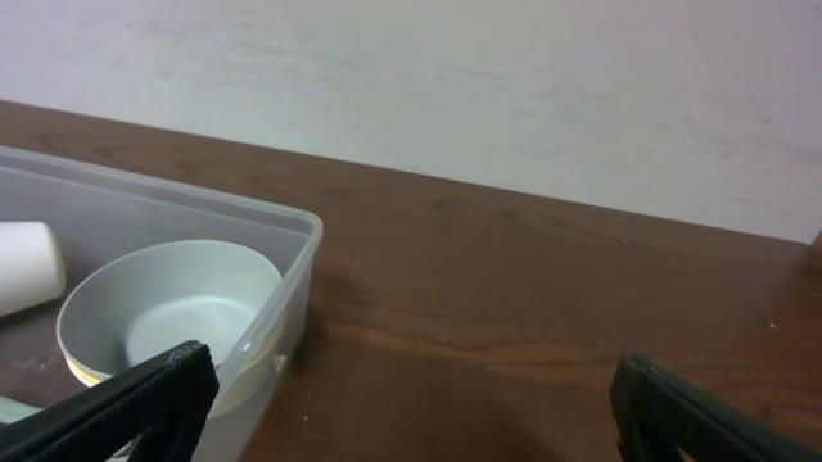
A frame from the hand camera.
does the cup near (25, 265) fall within 57 centimeters of gripper tips
(Y/N)
Y
Tell me whether the bowl near (167, 302) sits left of the fingers. (Y/N)
Y
How far forward, along the gripper's axis, is the bowl near (167, 302) from the tips of the jaws in centimetres?
Still 16.8 centimeters.
